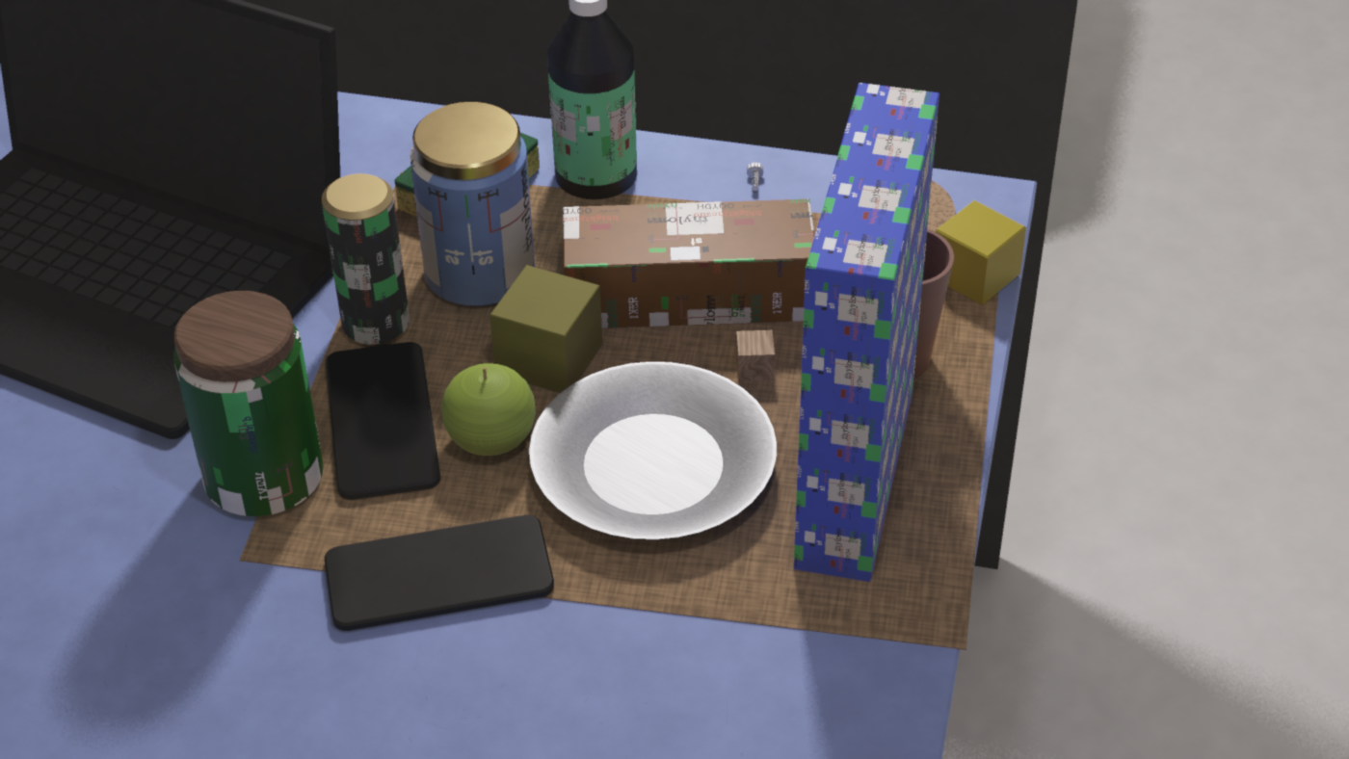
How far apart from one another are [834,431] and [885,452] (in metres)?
0.057

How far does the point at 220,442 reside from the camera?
1.486 meters

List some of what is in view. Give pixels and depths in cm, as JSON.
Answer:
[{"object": "phone", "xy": [437, 572], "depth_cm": 149.2}]

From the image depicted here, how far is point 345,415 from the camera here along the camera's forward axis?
5.263ft

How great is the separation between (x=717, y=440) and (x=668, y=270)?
145 mm

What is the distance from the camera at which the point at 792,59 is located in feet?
6.811

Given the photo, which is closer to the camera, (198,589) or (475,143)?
(198,589)

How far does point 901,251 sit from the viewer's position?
1319mm

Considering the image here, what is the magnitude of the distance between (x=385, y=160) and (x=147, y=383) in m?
0.323

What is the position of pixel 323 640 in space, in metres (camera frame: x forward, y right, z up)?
(1.461, -0.238, -0.177)

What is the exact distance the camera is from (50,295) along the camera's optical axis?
1.701 meters

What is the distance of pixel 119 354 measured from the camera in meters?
1.651

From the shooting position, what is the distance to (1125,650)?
241.9cm

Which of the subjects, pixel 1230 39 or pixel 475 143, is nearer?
pixel 475 143

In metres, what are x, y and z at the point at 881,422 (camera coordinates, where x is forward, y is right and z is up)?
(1.382, 0.133, -0.028)

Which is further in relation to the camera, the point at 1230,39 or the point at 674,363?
the point at 1230,39

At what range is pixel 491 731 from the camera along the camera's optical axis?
1.405 metres

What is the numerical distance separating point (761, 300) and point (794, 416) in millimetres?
109
